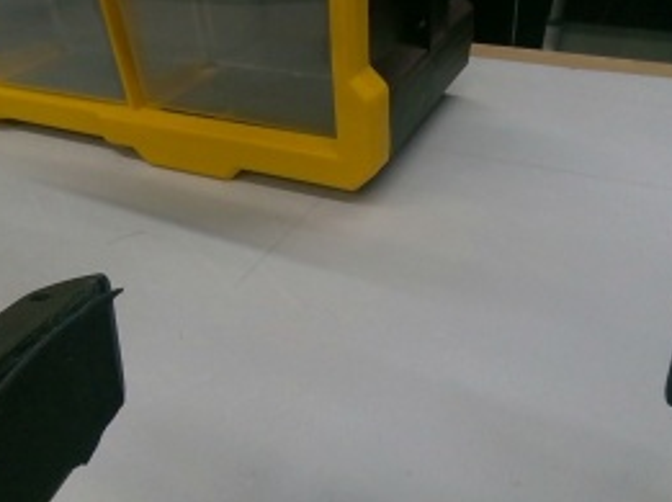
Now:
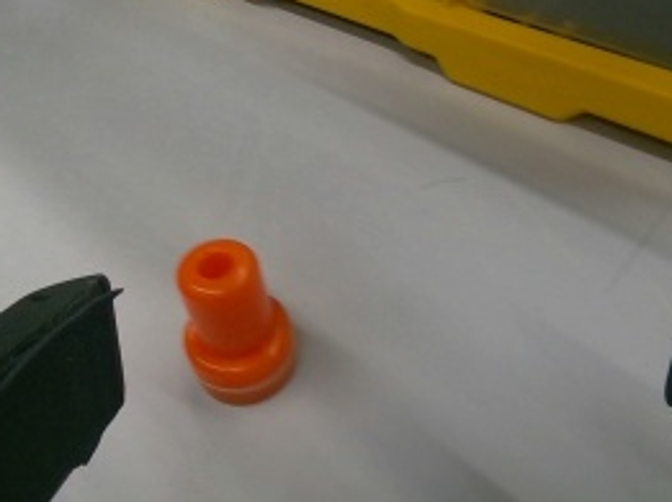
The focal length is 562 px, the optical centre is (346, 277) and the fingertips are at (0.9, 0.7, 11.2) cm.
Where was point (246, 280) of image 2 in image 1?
out of view
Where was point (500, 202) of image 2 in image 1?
[171, 242]
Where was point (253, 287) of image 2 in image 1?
out of view
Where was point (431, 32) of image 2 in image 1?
[124, 129]
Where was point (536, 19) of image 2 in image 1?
[204, 110]
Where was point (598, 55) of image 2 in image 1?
[237, 127]
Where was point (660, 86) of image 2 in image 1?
[273, 141]
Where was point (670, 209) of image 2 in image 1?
[296, 225]
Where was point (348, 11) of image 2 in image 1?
[66, 123]
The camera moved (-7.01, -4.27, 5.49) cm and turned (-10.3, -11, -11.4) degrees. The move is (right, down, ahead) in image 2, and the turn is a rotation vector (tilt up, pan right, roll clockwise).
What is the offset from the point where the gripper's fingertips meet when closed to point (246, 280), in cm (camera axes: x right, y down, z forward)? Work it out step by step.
In image 1: out of view, so can't triangulate
Estimated depth ≈ 11.6 cm
Right of the camera = (x - centre x) × depth / focal length = (246 - 346) × 11.6 / 562 = -2.1 cm
Down from the camera = (y - centre y) × depth / focal length = (280 - 277) × 11.6 / 562 = 0.1 cm
From the fingertips = (right, down, depth) - fingertips = (-2.1, 0.1, 11.6) - (0.9, 0.7, 11.2) = (-3.0, -0.6, 0.4) cm
Between the fingers? maybe
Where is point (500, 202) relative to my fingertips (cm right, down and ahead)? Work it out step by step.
In image 1: (171, 242)
Lens distortion: small
With the camera's turn undone = (171, 242) rotated by (10.3, 11, 11.4) degrees = (300, 119)
Shift in x = 300 - 500 = -200 px
Pixels from centre = 300 - 346 = -46 px
Depth = (focal length × move right - pixels from centre × move ahead) / shift = (562 × (-7.01) - (-46) × 5.49) / (-200) = (-3939.62 - (-252.54)) / (-200) = -3687.08 / (-200) = 18.4 cm
Right of the camera = (x - centre x) × depth / focal length = (500 - 346) × 18.4 / 562 = 5.0 cm
Down from the camera = (y - centre y) × depth / focal length = (202 - 277) × 18.4 / 562 = -2.5 cm
From the fingertips = (right, down, depth) - fingertips = (5.0, -2.5, 18.4) - (0.9, 0.7, 11.2) = (4.1, -3.2, 7.2) cm
Between the fingers? no
